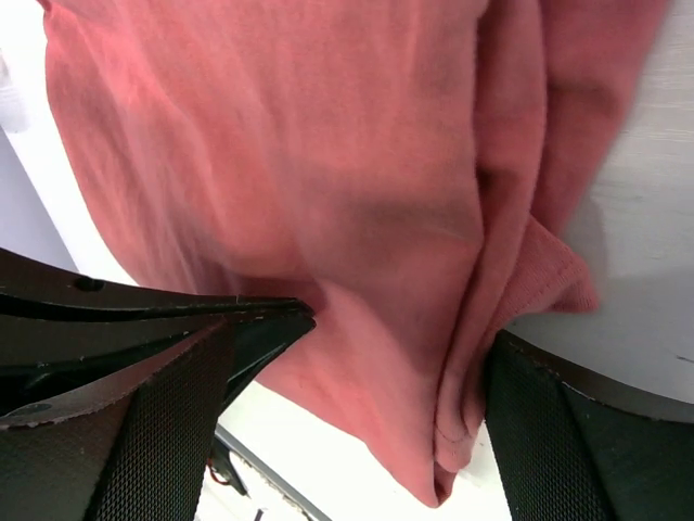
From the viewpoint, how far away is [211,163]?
0.525 ft

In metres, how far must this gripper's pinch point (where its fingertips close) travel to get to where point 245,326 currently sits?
0.039

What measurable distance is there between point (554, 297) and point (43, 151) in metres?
0.508

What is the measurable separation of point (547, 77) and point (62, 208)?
0.573 meters

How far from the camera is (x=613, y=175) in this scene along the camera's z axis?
98 mm

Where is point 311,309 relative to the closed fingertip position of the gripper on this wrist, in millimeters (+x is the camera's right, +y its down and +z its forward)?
(-16, -1, 21)

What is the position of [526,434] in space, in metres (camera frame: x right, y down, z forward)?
(0.041, 0.040, 0.102)

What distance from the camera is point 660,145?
8.9 cm

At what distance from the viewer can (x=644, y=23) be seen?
8.0 centimetres

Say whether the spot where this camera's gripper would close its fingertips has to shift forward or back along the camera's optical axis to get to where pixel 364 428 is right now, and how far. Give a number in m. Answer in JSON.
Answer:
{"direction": "forward", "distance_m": 0.045}

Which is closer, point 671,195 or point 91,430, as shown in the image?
point 91,430

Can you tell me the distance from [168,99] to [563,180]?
0.141 meters

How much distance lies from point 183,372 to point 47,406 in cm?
3.2

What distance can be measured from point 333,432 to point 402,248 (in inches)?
7.49

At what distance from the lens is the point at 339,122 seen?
0.107 m

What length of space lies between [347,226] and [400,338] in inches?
1.47

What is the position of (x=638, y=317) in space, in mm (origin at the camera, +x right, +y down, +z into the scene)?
(73, 13, 109)

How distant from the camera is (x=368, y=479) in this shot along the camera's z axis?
0.267m

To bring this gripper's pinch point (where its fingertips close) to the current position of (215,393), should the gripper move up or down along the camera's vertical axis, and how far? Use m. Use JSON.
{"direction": "down", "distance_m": 0.021}

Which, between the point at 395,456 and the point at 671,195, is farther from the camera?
the point at 395,456

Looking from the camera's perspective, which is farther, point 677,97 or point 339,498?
point 339,498

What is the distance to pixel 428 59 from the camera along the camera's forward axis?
0.281ft

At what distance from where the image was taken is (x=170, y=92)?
0.154m

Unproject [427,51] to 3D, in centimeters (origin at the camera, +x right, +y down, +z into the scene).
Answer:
(1.4, -4.3, 8.5)

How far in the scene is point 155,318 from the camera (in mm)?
149

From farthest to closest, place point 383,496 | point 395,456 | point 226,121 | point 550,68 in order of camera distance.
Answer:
point 383,496, point 395,456, point 226,121, point 550,68

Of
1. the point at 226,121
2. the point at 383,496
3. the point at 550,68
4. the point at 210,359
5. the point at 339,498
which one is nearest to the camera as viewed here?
the point at 550,68
